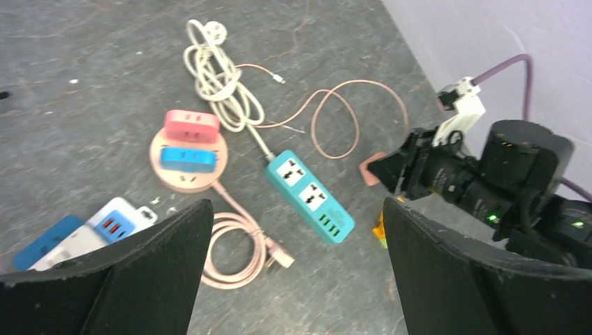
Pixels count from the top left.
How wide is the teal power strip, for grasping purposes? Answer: 5.4 centimeters
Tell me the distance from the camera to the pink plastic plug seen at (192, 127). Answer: 37.4 centimeters
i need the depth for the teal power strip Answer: 45.4 centimeters
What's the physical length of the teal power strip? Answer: 15.7 centimeters
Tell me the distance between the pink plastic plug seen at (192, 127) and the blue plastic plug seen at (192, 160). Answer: 4.7 centimeters
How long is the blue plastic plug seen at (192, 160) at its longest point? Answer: 6.2 centimeters
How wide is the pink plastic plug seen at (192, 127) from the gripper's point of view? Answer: 6.4 centimeters
